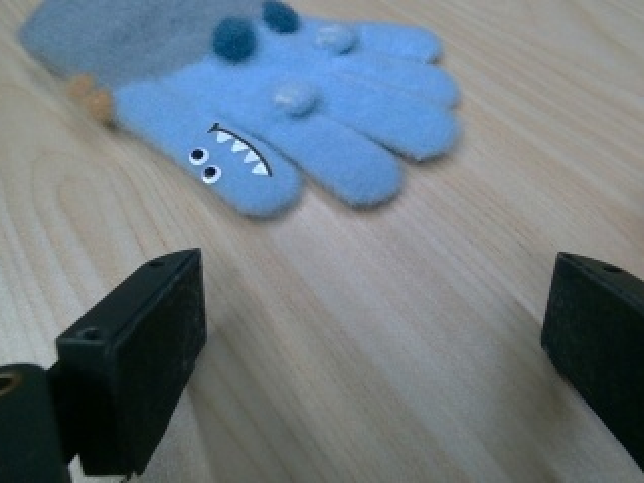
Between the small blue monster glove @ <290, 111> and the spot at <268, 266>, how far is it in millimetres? 47 millimetres
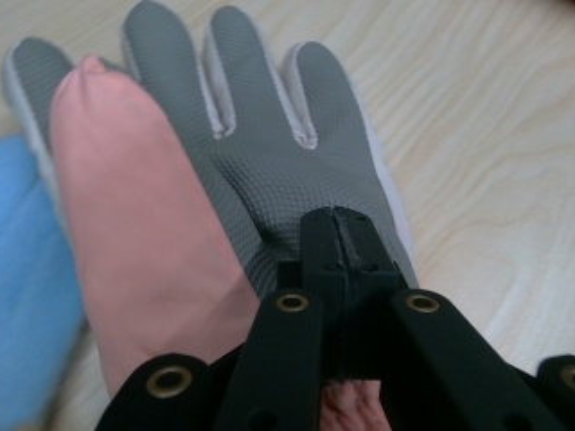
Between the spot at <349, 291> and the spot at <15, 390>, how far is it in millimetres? 110 millimetres
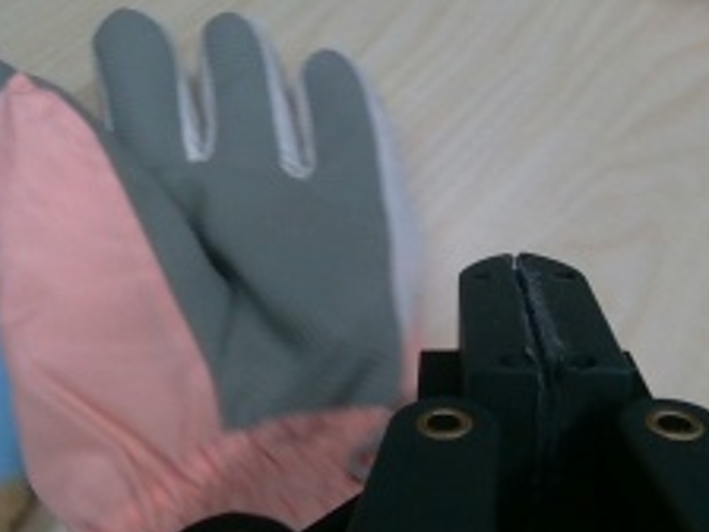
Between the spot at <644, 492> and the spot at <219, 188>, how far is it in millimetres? 151 millimetres
